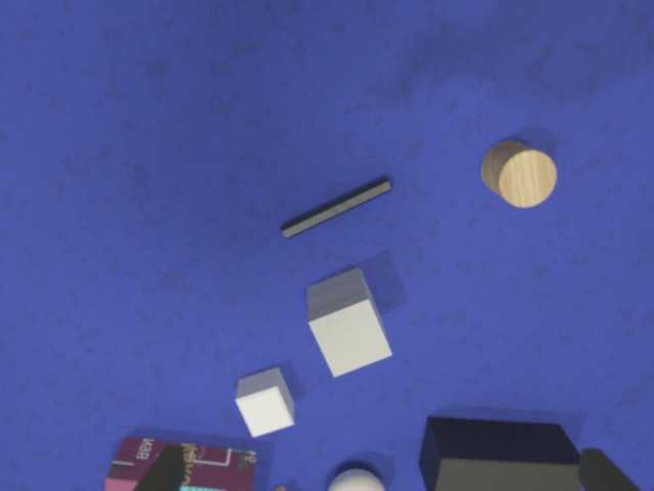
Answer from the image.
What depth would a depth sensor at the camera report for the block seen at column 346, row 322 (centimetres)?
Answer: 29.2
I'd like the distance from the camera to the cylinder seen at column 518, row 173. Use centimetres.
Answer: 28.4
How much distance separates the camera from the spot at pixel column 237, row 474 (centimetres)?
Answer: 34.9
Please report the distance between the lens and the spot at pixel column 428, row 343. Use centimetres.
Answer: 35.1
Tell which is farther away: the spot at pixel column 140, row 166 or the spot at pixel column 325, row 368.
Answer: spot at pixel column 325, row 368
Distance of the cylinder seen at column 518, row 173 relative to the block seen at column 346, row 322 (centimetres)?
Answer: 11.8
